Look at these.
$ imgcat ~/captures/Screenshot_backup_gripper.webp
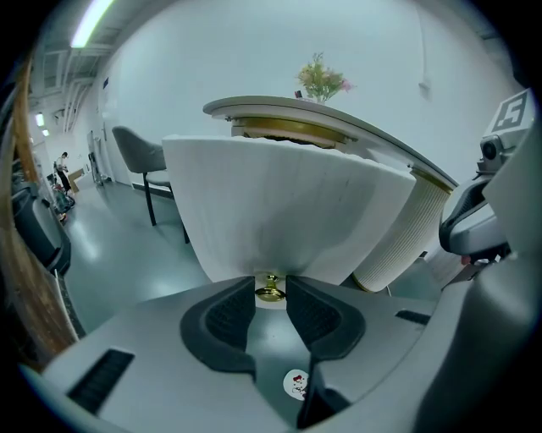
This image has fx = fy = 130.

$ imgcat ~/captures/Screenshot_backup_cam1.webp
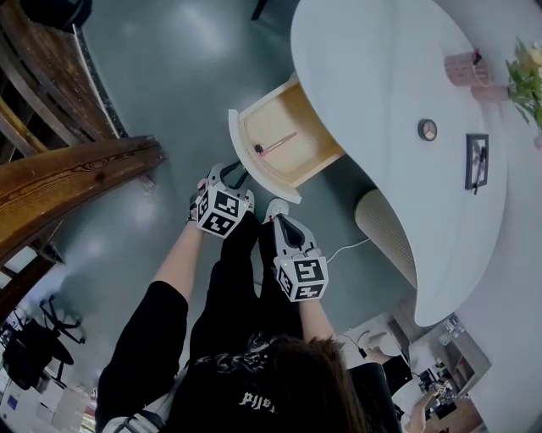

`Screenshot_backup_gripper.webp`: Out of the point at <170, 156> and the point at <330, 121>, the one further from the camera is the point at <330, 121>.
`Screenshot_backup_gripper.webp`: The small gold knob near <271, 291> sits 9.8 centimetres from the camera.
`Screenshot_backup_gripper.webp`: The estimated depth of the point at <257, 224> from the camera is 8.7 centimetres.
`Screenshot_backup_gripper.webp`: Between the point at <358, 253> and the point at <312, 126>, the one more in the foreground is the point at <358, 253>.
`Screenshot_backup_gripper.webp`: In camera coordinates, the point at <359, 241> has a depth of 9.6 centimetres.
